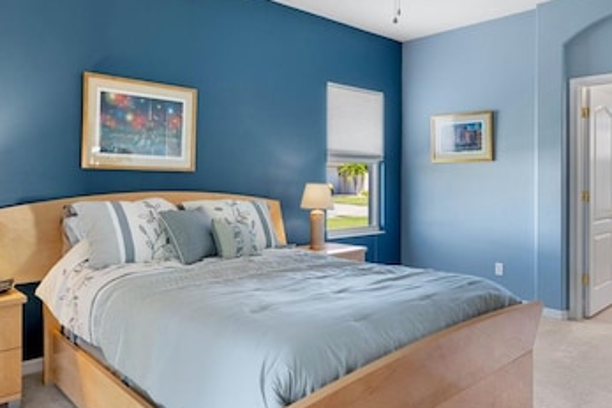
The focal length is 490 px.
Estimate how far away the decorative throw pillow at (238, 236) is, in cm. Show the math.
Opposite edges: (214, 238), (256, 238)
Actual size ≈ 27.0 cm
Apparent size = 256 - 214 = 42 px
Depth = focal length × actual size / apparent size = 490 × 27.0 / 42 = 315.0 cm
